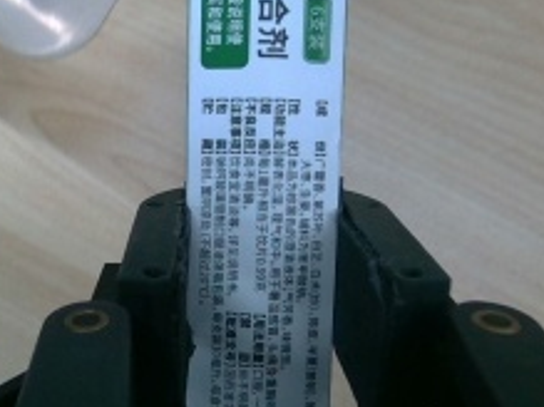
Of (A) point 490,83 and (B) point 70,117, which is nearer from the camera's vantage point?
(B) point 70,117

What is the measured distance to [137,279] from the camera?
7.3 cm

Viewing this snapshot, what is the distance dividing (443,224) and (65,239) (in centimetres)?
15.4

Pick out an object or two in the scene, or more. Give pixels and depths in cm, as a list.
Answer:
- white-green box [269, 88]: 9.4 cm

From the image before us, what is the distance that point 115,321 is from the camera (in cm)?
6.9

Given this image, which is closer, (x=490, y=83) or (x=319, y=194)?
(x=319, y=194)

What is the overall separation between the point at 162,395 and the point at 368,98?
17.8cm

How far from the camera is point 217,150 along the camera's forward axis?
9.4 cm

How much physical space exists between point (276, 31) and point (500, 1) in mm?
185

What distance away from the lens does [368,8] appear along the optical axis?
0.768 ft

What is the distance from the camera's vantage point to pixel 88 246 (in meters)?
0.213

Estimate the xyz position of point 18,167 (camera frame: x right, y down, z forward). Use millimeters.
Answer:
(-104, -15, 212)

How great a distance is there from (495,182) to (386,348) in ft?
0.577

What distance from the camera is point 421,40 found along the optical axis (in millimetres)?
235

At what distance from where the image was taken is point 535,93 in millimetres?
239

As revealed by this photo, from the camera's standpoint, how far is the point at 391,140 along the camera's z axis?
9.08 inches

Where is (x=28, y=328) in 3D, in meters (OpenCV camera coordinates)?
(-0.098, 0.051, 0.208)

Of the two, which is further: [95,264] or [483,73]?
[483,73]
